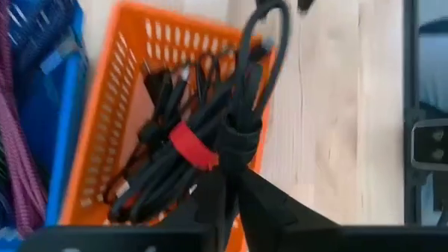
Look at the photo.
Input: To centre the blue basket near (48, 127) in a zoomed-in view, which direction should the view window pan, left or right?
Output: left
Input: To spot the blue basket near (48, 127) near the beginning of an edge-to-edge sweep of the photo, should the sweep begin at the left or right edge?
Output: left
